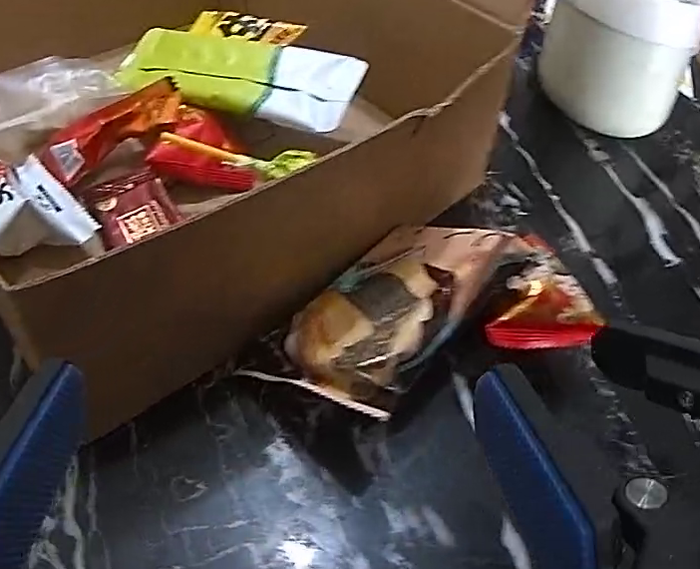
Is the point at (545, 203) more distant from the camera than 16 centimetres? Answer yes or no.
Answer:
yes
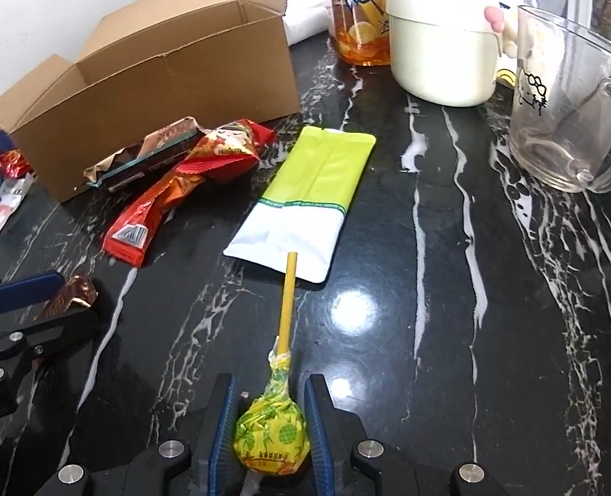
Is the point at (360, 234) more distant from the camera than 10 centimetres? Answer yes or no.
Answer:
yes
